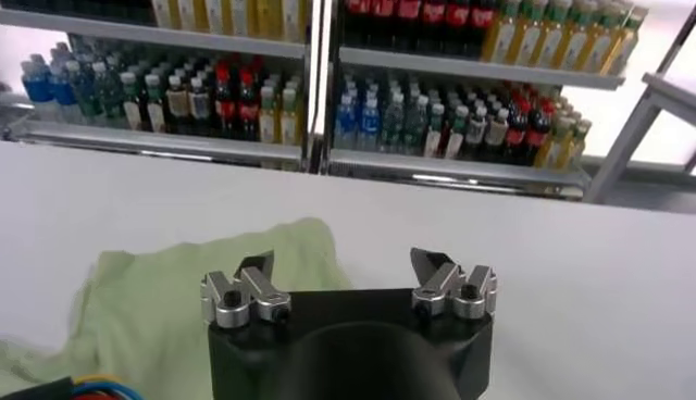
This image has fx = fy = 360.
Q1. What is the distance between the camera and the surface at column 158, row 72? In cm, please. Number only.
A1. 116.6

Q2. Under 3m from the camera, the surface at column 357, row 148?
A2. Yes.

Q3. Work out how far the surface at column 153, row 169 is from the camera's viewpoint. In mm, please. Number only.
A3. 363

